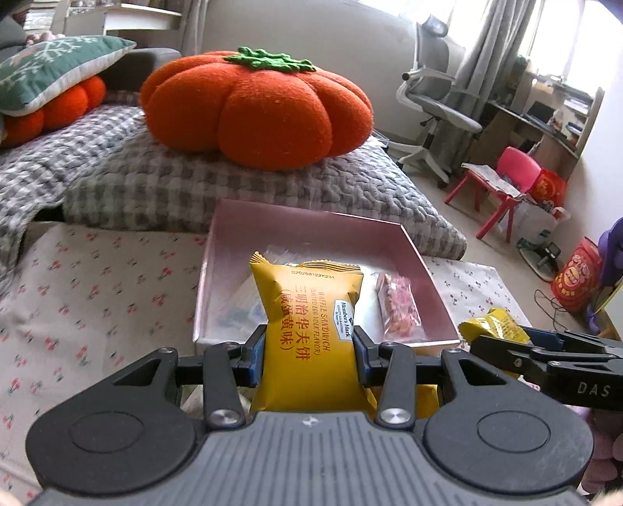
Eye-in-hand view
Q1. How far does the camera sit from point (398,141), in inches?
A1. 84.6 in.

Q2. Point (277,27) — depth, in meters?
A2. 1.484 m.

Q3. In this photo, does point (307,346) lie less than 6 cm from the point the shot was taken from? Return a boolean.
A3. False

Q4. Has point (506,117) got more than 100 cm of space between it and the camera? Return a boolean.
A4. True

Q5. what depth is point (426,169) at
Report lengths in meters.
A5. 1.833 m.

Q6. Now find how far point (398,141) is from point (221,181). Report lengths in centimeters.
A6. 219.1 cm.

